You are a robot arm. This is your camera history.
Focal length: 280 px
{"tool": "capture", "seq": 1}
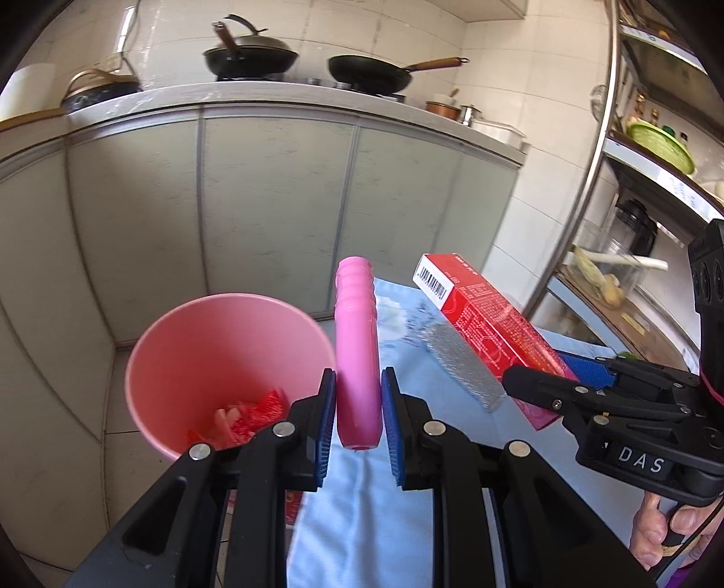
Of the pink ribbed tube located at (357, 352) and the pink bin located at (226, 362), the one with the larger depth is the pink bin.
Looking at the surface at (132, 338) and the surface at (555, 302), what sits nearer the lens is the surface at (132, 338).
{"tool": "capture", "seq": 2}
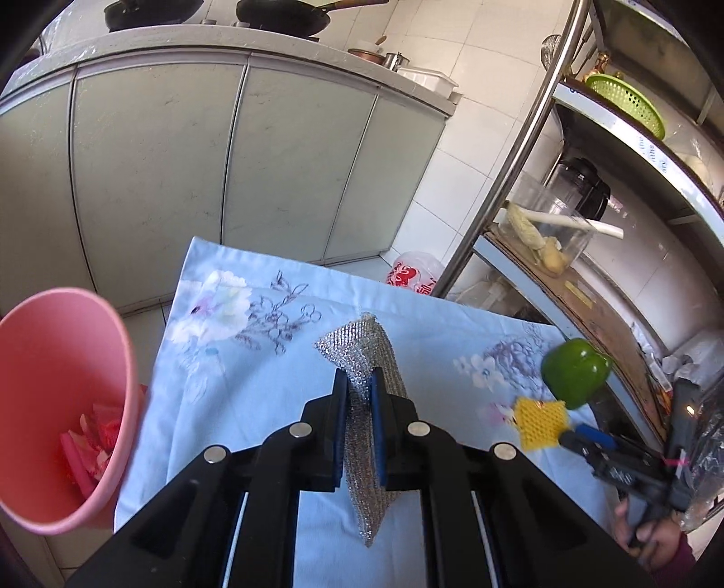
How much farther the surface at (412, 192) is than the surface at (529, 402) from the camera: 83 cm.
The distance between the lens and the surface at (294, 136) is 61 cm.
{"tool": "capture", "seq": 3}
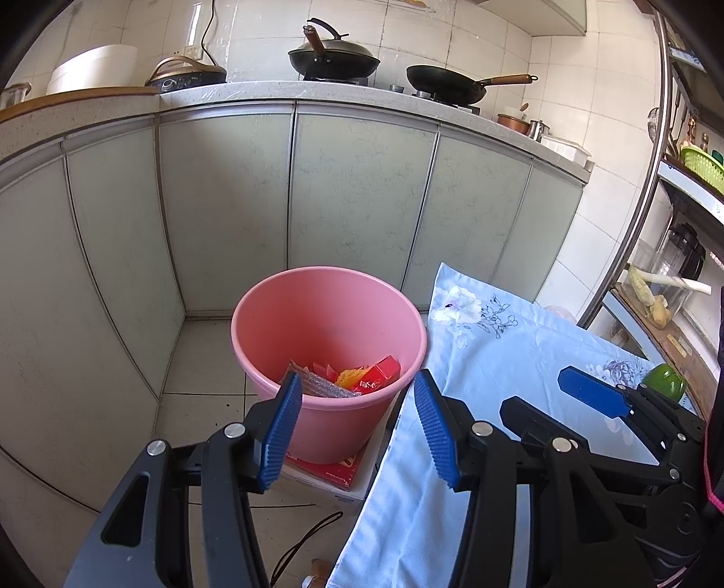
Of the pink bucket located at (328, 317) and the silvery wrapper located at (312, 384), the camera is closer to the silvery wrapper.
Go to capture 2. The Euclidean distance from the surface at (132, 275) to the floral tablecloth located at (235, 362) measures 65 cm.
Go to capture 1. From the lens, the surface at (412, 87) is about 107 cm away.
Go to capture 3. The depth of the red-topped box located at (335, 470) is 39 cm.
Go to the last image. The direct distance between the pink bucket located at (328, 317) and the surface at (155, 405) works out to 56 cm.
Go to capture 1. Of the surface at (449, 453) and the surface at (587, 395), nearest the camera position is the surface at (449, 453).
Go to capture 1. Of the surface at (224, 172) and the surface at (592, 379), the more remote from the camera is the surface at (224, 172).
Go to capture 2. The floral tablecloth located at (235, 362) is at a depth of 19 cm.
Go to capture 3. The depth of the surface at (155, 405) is 55 cm.
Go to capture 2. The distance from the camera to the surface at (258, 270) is 26 cm.
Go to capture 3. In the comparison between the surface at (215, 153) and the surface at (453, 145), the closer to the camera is the surface at (215, 153).
